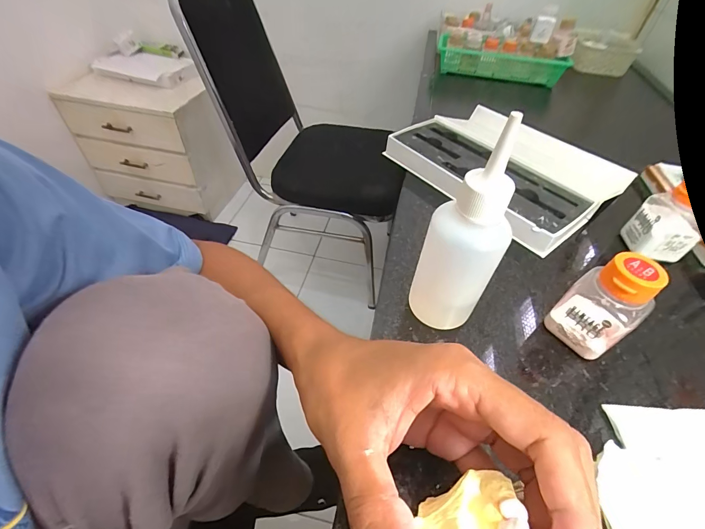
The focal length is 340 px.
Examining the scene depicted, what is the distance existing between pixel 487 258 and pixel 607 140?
4.212 ft

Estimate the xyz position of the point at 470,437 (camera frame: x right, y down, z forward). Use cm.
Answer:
(5.6, 8.2, 16.0)

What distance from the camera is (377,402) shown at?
145mm

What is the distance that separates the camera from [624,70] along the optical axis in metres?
0.86

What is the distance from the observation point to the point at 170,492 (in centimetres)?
17.1

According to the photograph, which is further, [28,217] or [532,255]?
[532,255]

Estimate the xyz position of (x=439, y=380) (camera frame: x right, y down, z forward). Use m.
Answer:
(0.035, 0.047, 0.137)

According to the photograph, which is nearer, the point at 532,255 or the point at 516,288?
the point at 516,288

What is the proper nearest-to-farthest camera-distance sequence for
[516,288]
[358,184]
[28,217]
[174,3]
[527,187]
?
[28,217] < [516,288] < [527,187] < [174,3] < [358,184]

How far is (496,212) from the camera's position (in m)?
0.18

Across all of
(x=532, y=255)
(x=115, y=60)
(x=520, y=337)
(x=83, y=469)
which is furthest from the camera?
(x=115, y=60)

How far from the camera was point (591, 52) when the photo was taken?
848 mm

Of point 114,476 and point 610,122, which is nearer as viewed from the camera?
point 114,476

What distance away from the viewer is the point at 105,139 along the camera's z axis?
3.884 feet

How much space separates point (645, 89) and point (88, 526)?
4.827 ft

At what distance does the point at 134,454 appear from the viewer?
0.15 m

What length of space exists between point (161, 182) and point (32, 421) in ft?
4.45

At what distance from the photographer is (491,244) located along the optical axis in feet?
0.62

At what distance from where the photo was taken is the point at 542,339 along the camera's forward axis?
0.828 ft

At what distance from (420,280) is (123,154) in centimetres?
137.6

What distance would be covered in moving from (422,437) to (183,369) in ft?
0.41

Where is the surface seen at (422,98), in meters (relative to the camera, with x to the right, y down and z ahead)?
(0.171, -0.404, 0.823)

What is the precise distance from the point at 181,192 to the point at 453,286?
1371 mm
